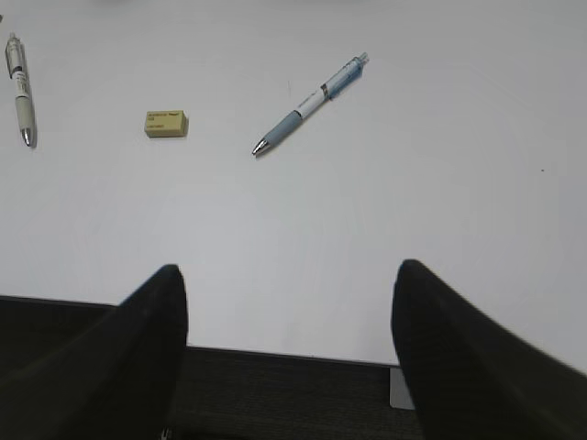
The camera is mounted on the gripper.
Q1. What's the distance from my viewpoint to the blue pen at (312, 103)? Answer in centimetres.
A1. Looking through the camera, the blue pen at (312, 103) is about 39.0 cm away.

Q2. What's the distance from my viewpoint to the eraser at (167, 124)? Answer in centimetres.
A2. Looking through the camera, the eraser at (167, 124) is about 38.6 cm away.

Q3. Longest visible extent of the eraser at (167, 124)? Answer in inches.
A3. The longest side of the eraser at (167, 124) is approximately 1.4 in.

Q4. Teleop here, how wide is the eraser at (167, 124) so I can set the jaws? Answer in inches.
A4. The real-world width of the eraser at (167, 124) is close to 0.9 in.

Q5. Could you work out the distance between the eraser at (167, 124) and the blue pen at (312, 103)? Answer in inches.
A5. Measured in 3D, the distance from the eraser at (167, 124) to the blue pen at (312, 103) is 4.9 in.

